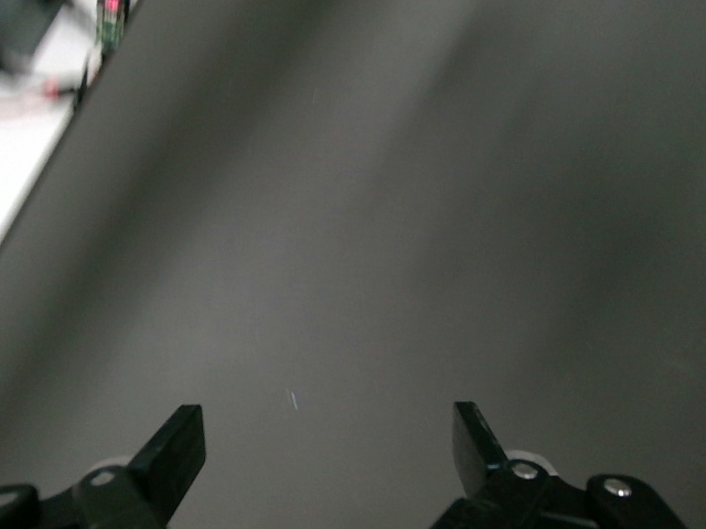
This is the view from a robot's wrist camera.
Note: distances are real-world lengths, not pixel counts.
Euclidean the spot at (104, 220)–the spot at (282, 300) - 0.259 metres
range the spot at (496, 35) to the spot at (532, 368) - 0.446 metres
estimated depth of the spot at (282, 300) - 0.575 metres
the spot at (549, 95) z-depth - 0.557 metres
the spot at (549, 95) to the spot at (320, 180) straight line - 0.321 metres
